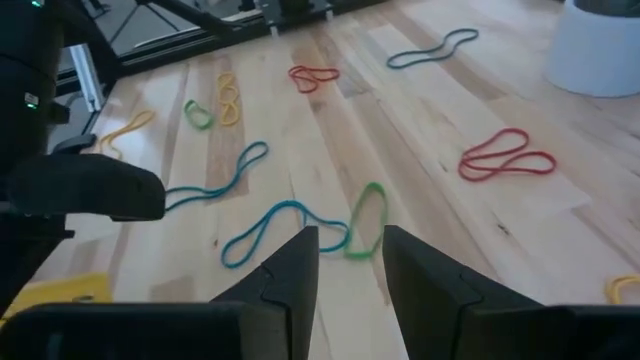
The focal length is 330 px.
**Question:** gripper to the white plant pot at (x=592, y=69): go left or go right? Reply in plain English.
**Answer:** Horizontally, the white plant pot at (x=592, y=69) is offset from the gripper to the right.

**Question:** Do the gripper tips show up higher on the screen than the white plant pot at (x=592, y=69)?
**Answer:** No.

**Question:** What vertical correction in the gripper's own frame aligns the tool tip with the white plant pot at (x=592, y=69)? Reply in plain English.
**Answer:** The gripper's vertical error to the white plant pot at (x=592, y=69), expressed in its own frame, is 48mm up.

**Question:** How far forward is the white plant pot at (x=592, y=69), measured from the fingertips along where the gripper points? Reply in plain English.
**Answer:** For the fingertips to be even with the white plant pot at (x=592, y=69), the arm must advance 235mm.

